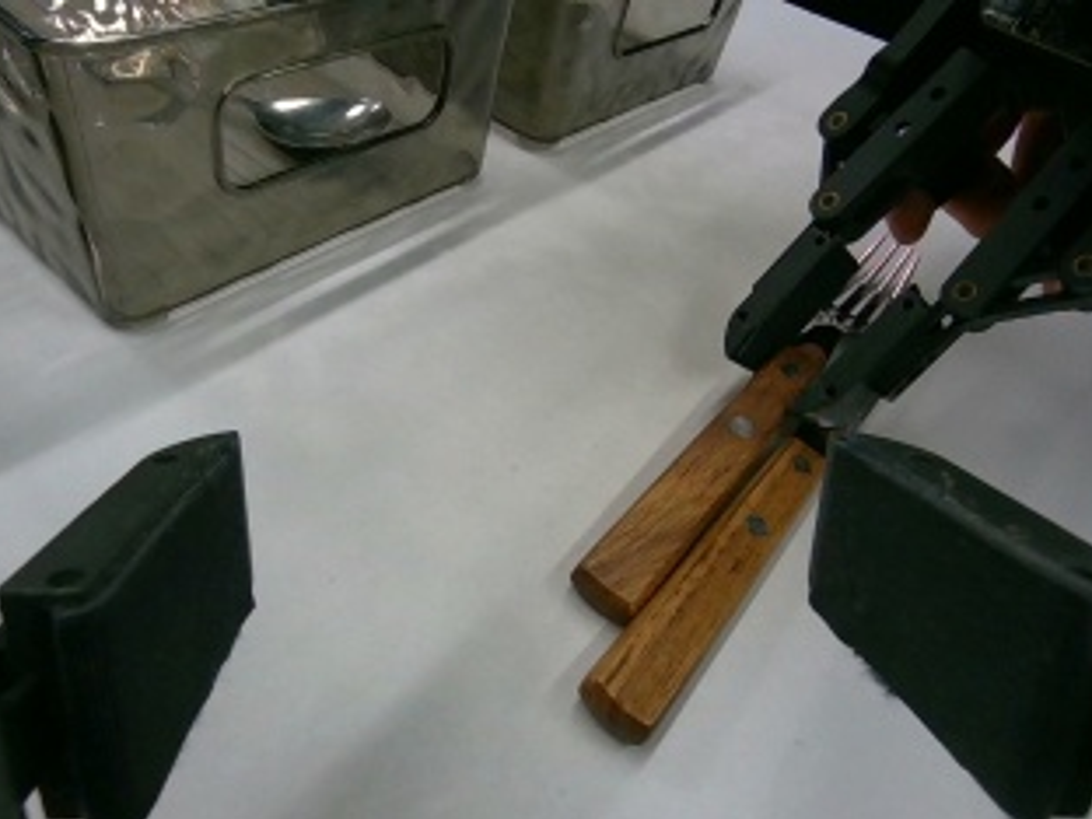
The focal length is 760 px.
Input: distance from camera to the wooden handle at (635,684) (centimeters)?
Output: about 14.6 centimeters
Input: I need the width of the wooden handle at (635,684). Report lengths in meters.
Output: about 0.014 meters
